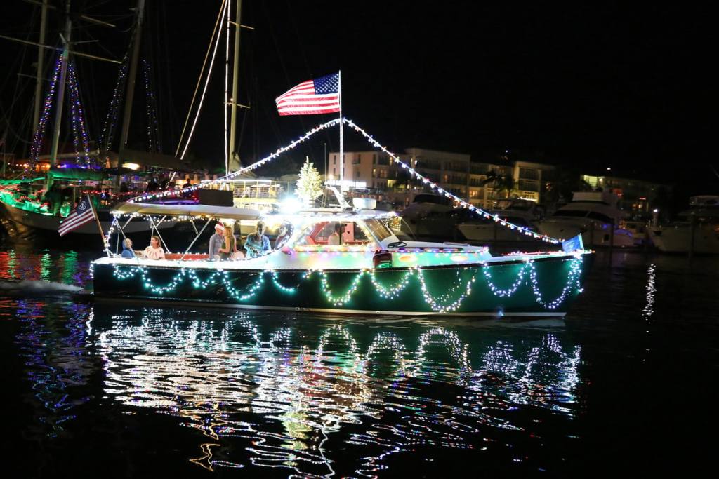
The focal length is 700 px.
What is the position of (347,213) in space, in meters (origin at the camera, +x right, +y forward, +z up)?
(-0.28, 16.22, 0.60)

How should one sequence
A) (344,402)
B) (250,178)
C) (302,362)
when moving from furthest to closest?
1. (250,178)
2. (302,362)
3. (344,402)

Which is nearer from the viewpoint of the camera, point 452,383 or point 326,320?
point 452,383

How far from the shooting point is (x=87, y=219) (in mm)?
17500

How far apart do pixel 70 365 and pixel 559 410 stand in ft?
23.9

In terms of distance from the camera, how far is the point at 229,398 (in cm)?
929

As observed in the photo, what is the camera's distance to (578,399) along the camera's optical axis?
9875 mm

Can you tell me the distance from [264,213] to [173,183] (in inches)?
804

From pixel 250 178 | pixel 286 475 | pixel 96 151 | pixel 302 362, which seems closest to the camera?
pixel 286 475

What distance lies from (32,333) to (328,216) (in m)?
6.56

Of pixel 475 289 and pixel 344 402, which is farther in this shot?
pixel 475 289

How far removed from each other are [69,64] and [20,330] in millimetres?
33151

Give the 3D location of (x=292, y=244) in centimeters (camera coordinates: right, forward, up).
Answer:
(-151, 1588, -11)

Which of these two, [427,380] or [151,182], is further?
[151,182]

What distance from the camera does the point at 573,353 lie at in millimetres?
13070

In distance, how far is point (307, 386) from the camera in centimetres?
1008

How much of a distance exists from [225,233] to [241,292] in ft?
5.44

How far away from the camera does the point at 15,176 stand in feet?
150

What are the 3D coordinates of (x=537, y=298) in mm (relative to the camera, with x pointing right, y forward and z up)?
(4020, 15906, -1332)

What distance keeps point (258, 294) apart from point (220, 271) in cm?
104

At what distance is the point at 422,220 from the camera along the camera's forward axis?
55.8m

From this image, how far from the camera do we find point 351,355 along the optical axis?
12.3 meters

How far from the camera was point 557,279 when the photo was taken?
52.0 ft
